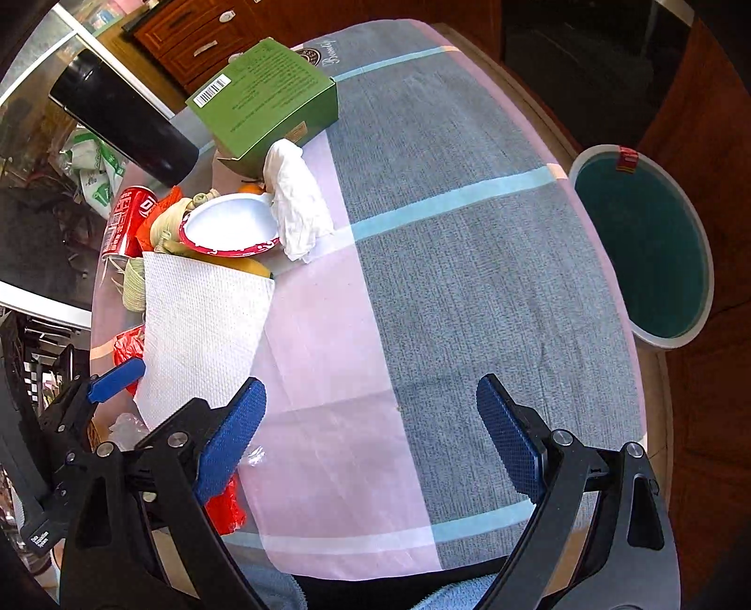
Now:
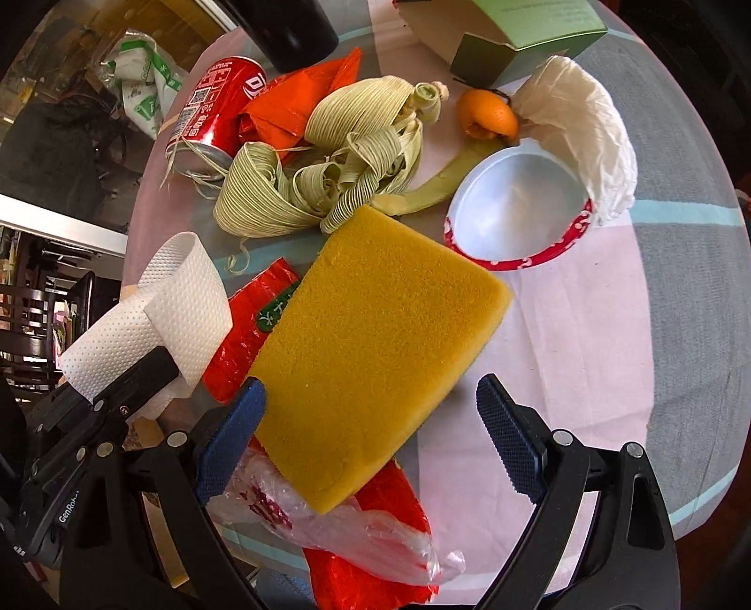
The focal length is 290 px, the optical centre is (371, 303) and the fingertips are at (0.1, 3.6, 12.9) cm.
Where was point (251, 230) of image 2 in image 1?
[139, 304]
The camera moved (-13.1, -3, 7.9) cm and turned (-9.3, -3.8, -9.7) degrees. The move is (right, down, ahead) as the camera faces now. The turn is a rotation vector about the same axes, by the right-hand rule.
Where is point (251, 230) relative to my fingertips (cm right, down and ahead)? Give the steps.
Same point in image 1: (139, 304)
Lens distortion: too large to triangulate
Depth ≈ 12.3 cm
Right of the camera ≈ -5.5 cm
Down from the camera ≈ -3.4 cm
From the fingertips = (right, down, depth) - fingertips = (-5.5, -3.4, 12.3) - (0.1, 3.6, 12.9) = (-5.6, -7.0, -0.6) cm
Between the fingers? no
